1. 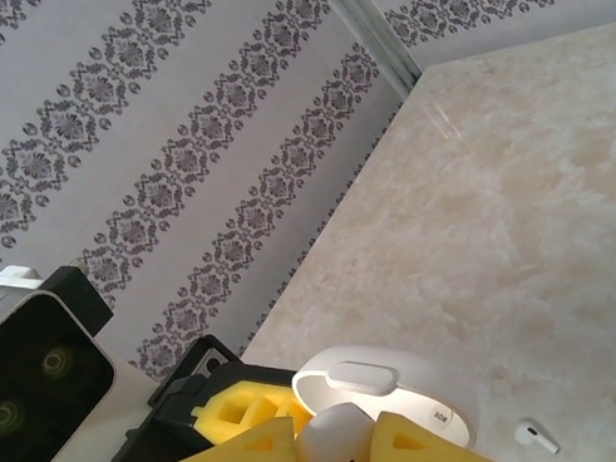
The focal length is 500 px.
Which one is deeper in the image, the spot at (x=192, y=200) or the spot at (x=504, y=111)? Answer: spot at (x=192, y=200)
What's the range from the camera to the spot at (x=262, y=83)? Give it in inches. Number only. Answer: 29.4
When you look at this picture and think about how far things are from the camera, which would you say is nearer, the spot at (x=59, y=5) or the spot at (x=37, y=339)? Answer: spot at (x=37, y=339)
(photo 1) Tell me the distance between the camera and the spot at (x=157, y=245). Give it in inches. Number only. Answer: 26.8
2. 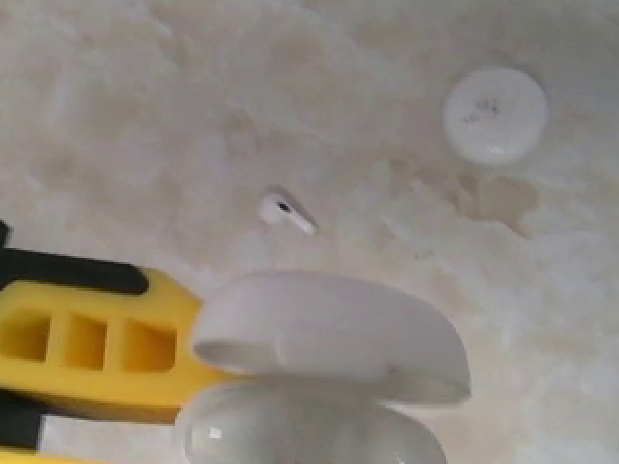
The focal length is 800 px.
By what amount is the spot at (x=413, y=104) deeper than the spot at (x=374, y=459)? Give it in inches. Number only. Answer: 11.7
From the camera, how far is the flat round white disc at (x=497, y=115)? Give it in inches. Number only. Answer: 15.5
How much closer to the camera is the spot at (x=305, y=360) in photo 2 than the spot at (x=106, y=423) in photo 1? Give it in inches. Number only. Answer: 1.5
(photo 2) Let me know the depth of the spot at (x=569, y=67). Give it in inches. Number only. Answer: 16.1
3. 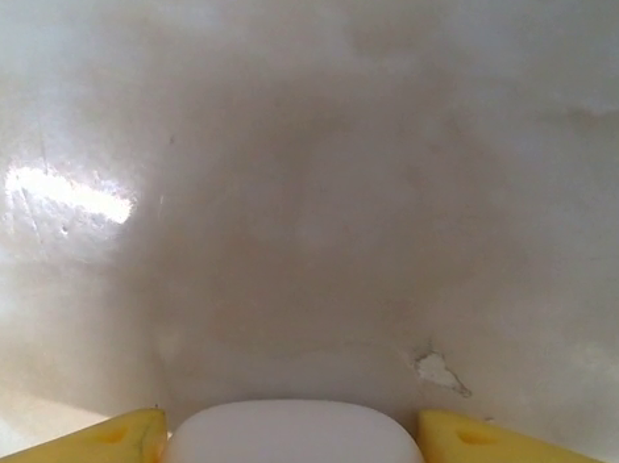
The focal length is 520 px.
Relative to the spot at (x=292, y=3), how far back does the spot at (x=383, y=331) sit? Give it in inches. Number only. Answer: 0.8
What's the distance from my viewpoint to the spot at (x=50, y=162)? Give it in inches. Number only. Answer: 2.9
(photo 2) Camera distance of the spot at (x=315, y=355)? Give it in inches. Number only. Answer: 4.8
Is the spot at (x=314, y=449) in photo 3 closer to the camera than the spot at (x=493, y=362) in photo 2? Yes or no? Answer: Yes.
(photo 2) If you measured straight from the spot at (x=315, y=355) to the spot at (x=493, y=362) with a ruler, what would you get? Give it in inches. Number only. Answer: 11.1
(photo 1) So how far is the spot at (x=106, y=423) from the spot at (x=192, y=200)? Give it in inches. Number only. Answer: 22.1
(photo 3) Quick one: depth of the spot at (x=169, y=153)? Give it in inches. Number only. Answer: 2.8
